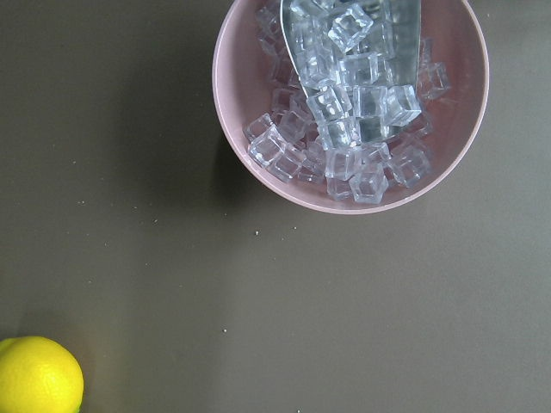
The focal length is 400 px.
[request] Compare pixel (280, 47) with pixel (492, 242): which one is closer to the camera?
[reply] Pixel (280, 47), by the look of it.
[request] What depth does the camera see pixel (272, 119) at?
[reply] 13.8 in, roughly.
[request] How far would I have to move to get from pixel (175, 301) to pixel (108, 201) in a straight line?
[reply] The distance is about 4.6 in.
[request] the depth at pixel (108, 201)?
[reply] Around 15.2 in.
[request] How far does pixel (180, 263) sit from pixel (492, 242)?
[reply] 11.9 in or so.
